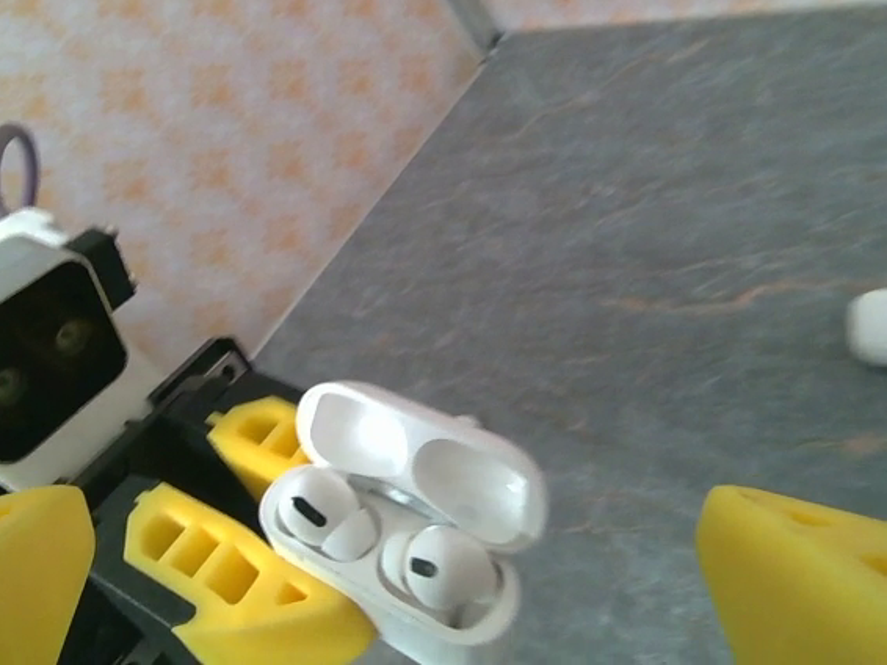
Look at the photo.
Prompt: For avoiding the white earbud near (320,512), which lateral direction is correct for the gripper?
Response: right

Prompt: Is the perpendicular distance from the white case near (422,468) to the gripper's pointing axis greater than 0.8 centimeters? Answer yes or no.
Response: yes

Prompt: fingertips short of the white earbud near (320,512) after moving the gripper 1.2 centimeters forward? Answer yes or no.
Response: yes

